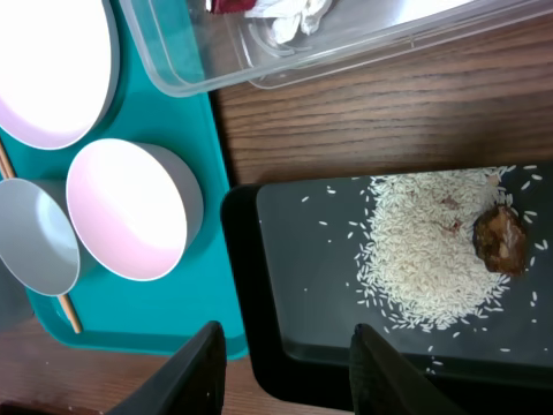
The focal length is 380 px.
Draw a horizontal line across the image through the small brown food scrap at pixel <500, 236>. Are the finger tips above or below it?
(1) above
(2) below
2

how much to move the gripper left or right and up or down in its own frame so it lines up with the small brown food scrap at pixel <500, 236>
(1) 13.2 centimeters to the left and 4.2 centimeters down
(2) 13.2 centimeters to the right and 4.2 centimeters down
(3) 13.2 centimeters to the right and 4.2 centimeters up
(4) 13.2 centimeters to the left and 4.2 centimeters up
2

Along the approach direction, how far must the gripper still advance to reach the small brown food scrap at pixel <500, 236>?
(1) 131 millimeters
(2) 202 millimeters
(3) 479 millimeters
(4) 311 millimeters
1

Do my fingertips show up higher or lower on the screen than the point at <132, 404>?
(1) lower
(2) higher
2

